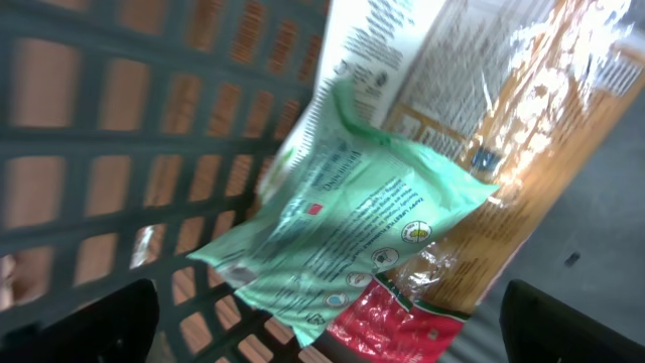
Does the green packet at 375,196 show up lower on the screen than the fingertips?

no

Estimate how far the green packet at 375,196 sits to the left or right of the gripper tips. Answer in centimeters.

right: 2.2

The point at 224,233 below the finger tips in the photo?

no

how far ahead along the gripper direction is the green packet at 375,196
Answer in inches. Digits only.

1.9

